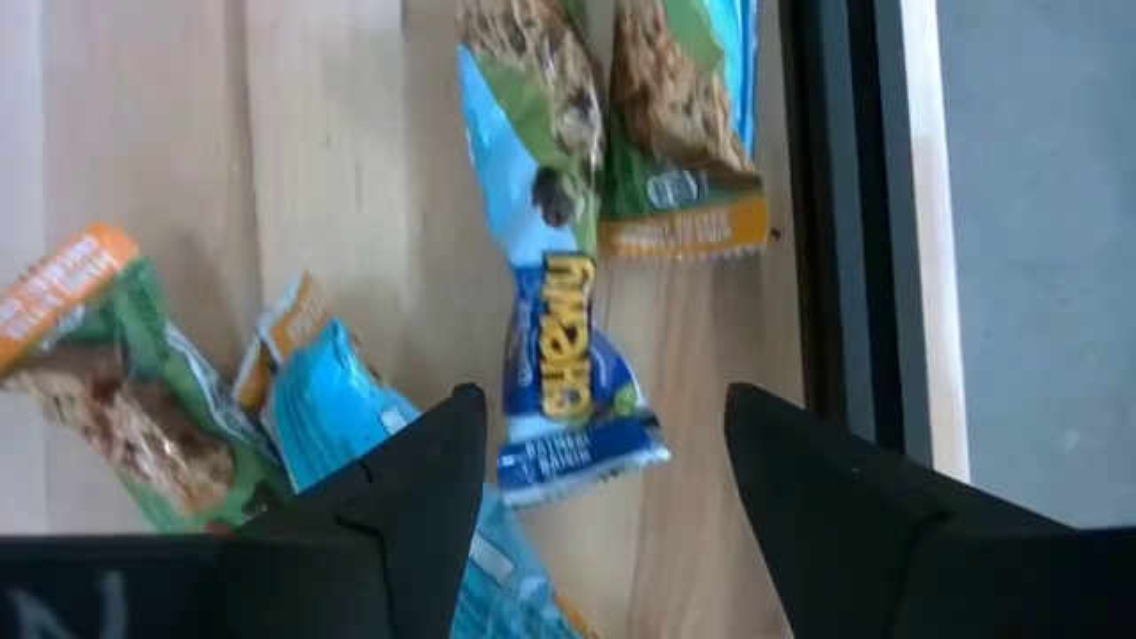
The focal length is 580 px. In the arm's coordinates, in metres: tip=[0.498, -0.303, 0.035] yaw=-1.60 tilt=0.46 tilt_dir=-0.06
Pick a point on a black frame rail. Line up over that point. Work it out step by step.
Black frame rail: at (852, 212)
Spot straight below the gripper: (613, 407)
Gap right in the image ≈ 0.057 m
Gap up in the image ≈ 0.045 m
Image right, in the arm's axes = (cos(yaw), sin(yaw)) = (cos(-1.60), sin(-1.60)) = (-0.029, -1.000)
Image up, in the arm's axes = (-sin(yaw), cos(yaw)) = (1.000, -0.029)
Move = gap right · image right + gap up · image up = 0.057 · (-0.029, -1.000) + 0.045 · (1.000, -0.029) = (0.043, -0.058) m
Goal = tip + move = (0.498, -0.303) + (0.043, -0.058) = (0.541, -0.361) m
Length of the move = √(0.043² + (-0.058)²) = 0.072 m
Already lined up (within 0.02 m)? 0.072 ≥ 0.02, so no
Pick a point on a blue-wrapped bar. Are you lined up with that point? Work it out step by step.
Blue-wrapped bar: at (560, 355)
Spot straight below the gripper: (613, 407)
Gap right in the image ≈ -0.012 m
Gap up in the image ≈ 0.011 m
Image right, in the arm's axes = (cos(yaw), sin(yaw)) = (cos(-1.60), sin(-1.60)) = (-0.029, -1.000)
Image up, in the arm's axes = (-sin(yaw), cos(yaw)) = (1.000, -0.029)
Move = gap right · image right + gap up · image up = -0.012 · (-0.029, -1.000) + 0.011 · (1.000, -0.029) = (0.011, 0.012) m
Goal = tip + move = (0.498, -0.303) + (0.011, 0.012) = (0.509, -0.291) m
Length of the move = √(0.011² + 0.012²) = 0.016 m
Lined up (within 0.02 m)? 0.016 < 0.02, so yes
